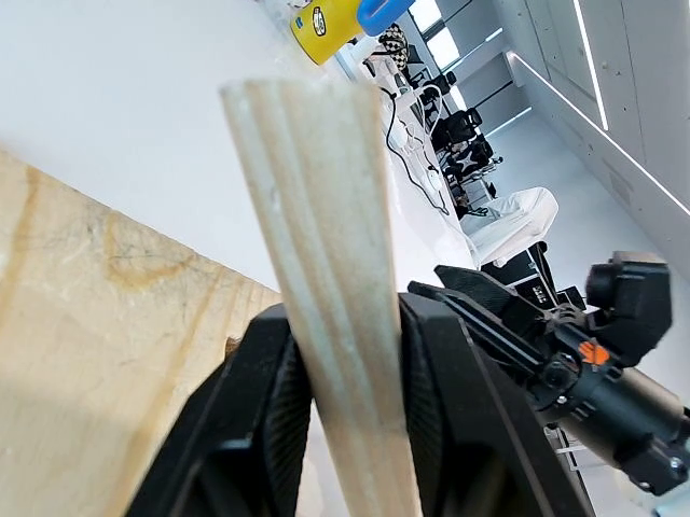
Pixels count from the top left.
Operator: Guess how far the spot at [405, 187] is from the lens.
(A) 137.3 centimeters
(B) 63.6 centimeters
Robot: B
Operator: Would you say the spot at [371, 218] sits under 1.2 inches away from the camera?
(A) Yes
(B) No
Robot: B
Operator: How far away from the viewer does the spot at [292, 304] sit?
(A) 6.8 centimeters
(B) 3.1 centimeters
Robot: A
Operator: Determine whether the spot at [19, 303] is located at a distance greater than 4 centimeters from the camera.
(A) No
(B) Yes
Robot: B
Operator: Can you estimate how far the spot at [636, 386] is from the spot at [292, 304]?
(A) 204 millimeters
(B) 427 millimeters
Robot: A
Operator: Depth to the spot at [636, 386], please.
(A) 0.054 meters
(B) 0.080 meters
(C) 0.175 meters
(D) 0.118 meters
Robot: C
